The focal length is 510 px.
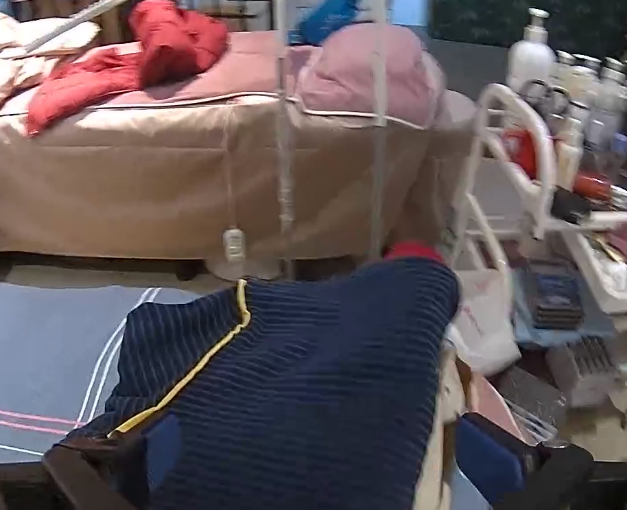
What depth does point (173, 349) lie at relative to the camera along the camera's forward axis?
1.039ft

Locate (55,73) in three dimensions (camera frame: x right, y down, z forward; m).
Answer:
(-0.763, -0.549, 1.303)

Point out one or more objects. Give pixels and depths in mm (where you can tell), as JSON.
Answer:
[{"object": "crumpled red jacket", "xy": [154, 49], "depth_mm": 1101}, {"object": "pink pillow", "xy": [373, 71]}]

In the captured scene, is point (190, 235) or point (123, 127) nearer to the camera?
point (123, 127)

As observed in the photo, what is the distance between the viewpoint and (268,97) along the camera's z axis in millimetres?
1100

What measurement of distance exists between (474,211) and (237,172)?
1.821ft

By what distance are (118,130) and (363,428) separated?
1.095 m

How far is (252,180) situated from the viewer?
3.951 feet

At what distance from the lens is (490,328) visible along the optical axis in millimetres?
843

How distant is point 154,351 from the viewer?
31.6cm

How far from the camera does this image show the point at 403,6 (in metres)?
3.173

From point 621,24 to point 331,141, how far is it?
3.103 m

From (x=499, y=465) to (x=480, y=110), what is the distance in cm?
92.8

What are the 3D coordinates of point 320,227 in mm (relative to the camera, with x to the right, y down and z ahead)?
(16, -70, 1296)

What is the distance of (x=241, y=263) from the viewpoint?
1.387 metres

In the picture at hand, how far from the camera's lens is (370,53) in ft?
3.827

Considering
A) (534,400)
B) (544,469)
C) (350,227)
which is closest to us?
(544,469)

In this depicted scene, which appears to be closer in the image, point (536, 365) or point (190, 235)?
point (536, 365)
